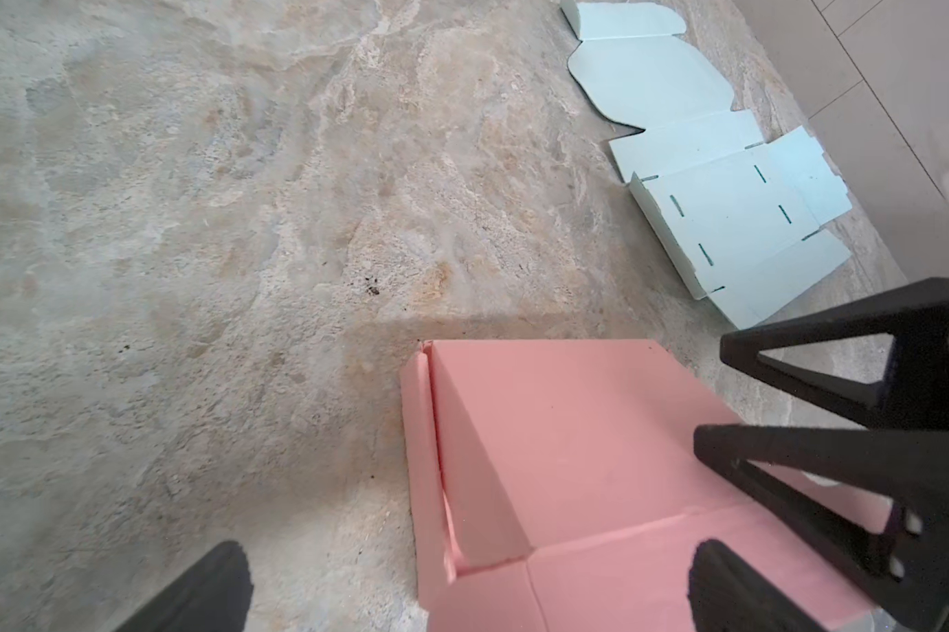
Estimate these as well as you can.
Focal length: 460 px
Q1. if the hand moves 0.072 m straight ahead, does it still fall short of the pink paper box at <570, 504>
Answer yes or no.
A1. no

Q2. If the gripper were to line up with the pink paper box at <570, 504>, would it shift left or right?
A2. right

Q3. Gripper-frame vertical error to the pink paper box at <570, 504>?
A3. 0.035 m down

